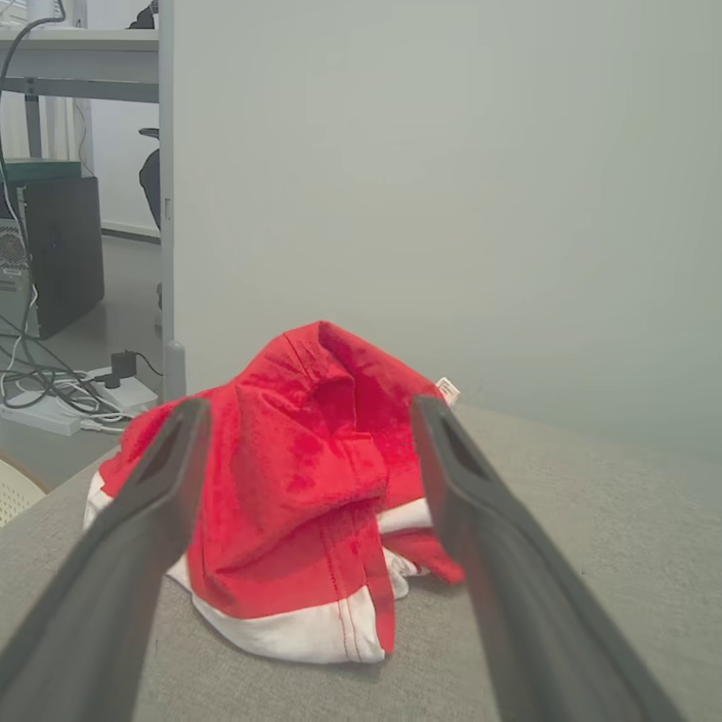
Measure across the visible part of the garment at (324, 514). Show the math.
Actual size ≈ 17.9 cm
Edge pixels: (301, 661), (353, 335)
Size in the image = sqrt((353 - 301)^2 + (661 - 335)^2) = 330 px
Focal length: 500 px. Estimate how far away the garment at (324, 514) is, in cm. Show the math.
Distance = focal length * actual size / size in the image = 500 * 17.9 / 330 = 27.1 cm
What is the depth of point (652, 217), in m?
0.643
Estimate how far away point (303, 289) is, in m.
0.842
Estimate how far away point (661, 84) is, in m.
0.594
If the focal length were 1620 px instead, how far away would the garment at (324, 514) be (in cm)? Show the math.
Distance = focal length * actual size / size in the image = 1620 * 17.9 / 330 = 87.9 cm
